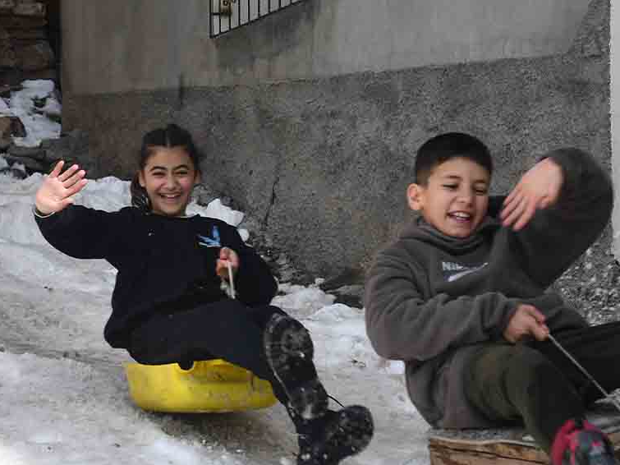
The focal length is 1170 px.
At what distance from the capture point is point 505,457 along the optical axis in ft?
8.78

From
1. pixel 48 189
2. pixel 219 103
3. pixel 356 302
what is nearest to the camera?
pixel 48 189

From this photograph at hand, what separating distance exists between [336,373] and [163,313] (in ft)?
3.34

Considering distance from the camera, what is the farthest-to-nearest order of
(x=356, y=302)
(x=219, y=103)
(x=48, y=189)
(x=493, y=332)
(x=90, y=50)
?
(x=90, y=50) > (x=219, y=103) > (x=356, y=302) > (x=48, y=189) > (x=493, y=332)

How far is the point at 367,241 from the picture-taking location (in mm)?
5648

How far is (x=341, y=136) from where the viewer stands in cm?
584

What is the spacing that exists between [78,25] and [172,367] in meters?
5.73

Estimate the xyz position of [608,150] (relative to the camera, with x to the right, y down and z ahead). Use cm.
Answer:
(109, -30, 429)

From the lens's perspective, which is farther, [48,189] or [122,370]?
[122,370]

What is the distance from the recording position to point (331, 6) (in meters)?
5.89

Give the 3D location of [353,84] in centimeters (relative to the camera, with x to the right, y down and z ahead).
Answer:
(21, -72, 574)

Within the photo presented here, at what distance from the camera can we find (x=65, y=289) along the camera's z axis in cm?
548

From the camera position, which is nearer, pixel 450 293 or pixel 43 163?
pixel 450 293

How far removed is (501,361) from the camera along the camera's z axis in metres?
2.58

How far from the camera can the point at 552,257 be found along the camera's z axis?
9.60 ft

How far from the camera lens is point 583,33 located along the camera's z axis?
4.40 meters

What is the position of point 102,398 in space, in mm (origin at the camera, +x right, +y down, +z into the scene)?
(-679, 543, 3782)

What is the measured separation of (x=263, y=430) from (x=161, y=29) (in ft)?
14.3

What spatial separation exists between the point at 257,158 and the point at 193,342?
3.25 m

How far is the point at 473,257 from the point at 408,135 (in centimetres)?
251

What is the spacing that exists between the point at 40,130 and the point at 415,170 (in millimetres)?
6024

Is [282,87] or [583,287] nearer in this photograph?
[583,287]

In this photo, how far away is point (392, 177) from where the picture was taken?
5499mm
